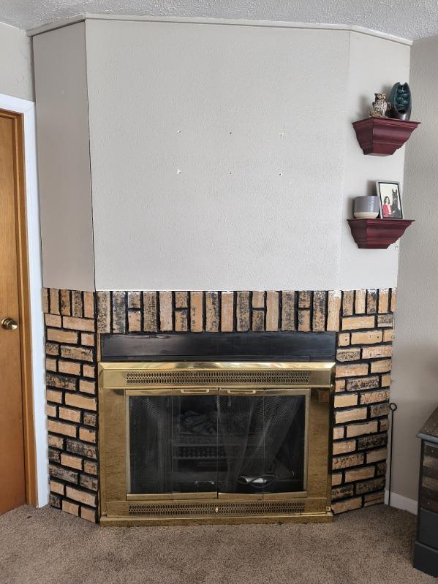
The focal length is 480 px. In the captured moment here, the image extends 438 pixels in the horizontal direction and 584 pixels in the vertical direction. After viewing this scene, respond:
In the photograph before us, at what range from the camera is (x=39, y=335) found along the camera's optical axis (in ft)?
7.73

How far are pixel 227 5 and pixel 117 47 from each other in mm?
496

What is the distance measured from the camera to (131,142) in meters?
2.10

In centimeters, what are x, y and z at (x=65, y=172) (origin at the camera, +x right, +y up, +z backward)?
(-71, 55, -219)

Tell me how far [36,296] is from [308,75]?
1637 millimetres

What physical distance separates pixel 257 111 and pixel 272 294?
823mm

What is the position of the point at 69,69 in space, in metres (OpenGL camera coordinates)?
(-0.67, 0.99, -2.12)

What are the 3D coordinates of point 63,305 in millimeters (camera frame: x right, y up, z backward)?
(-740, -66, -2271)

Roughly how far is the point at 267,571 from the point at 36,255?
5.77 feet

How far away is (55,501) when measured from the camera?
7.92 feet

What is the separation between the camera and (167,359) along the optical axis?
221 centimetres

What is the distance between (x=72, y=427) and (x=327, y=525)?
1316 millimetres

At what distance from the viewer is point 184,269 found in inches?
85.5

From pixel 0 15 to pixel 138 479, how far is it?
7.14 ft

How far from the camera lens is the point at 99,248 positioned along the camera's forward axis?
2148 millimetres

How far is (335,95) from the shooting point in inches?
83.7

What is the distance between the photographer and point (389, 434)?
2.44 m

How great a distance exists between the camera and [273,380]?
2.23m
